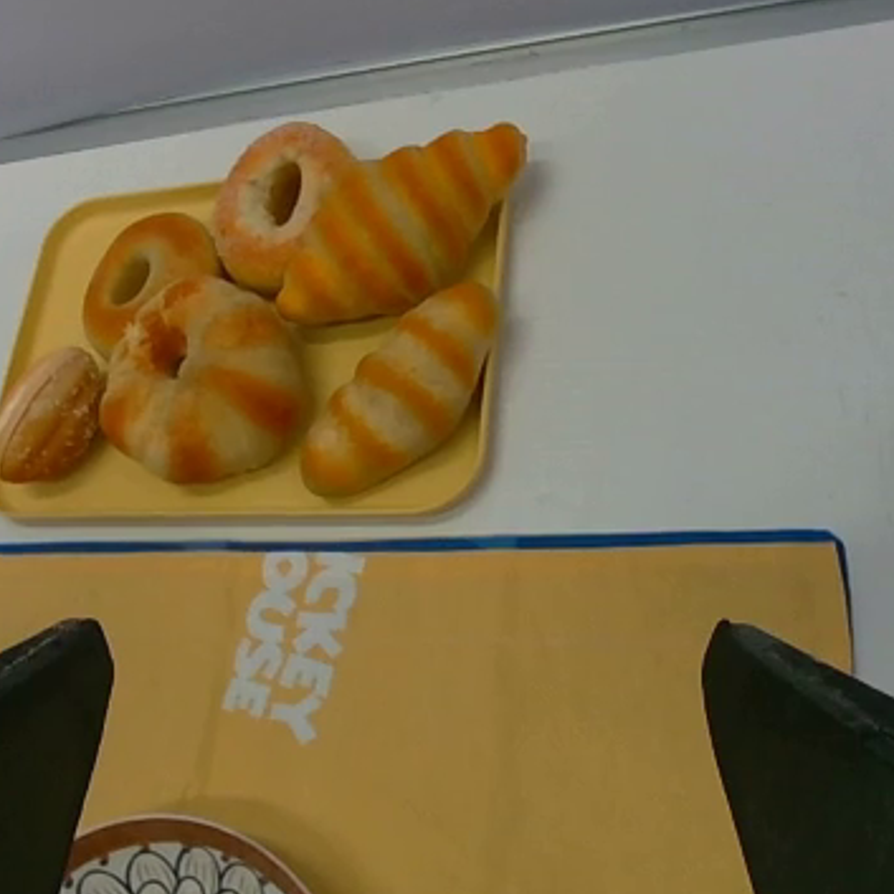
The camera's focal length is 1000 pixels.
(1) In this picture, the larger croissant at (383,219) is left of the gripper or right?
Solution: left
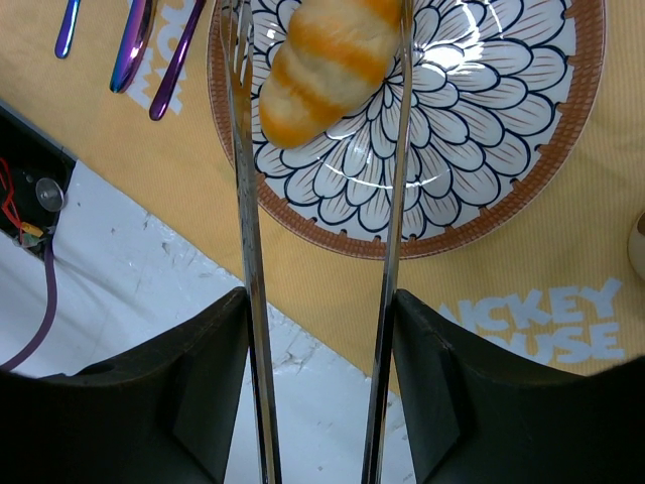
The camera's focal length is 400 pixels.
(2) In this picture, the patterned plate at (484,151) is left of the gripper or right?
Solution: right
